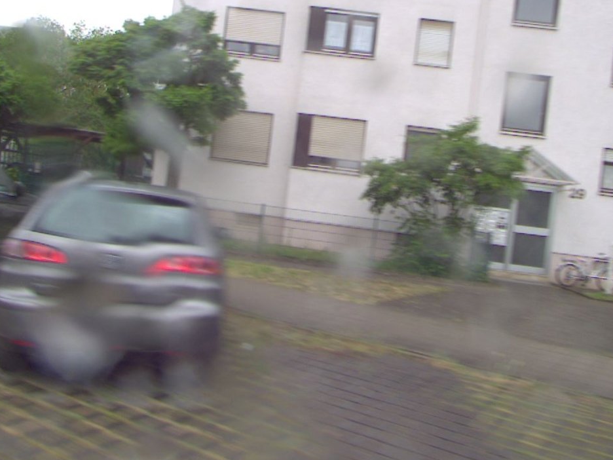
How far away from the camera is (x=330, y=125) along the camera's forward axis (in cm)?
1715

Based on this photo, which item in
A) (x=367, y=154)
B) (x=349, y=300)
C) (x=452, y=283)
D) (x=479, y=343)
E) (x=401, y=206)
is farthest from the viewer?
(x=367, y=154)

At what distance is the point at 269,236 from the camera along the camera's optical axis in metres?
18.1

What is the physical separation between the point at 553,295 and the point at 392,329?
7.57 metres

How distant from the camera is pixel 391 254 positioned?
17.1 metres

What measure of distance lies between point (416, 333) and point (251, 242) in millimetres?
9234

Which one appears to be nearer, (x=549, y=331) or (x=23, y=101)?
(x=549, y=331)

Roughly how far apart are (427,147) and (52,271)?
10.5m

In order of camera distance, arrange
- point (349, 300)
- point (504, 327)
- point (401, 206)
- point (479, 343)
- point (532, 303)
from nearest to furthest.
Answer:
point (479, 343), point (504, 327), point (349, 300), point (532, 303), point (401, 206)

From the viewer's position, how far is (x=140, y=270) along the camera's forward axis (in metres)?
4.48

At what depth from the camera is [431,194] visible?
53.0ft

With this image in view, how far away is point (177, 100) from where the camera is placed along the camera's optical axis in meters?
13.6

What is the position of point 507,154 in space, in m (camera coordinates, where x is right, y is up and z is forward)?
(4.43, 1.59, 14.13)

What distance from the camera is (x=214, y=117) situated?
17.3 metres

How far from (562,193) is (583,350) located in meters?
9.87

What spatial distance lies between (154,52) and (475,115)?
824 centimetres

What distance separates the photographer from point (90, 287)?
14.2 feet

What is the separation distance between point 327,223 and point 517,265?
16.7 ft

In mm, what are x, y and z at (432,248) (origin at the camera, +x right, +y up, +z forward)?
(2806, -398, 14378)

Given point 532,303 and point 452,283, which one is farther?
point 452,283

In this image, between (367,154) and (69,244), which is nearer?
(69,244)

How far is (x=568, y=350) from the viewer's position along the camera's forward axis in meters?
7.70

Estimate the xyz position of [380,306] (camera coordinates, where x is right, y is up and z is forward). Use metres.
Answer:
(1.08, -1.06, 9.35)
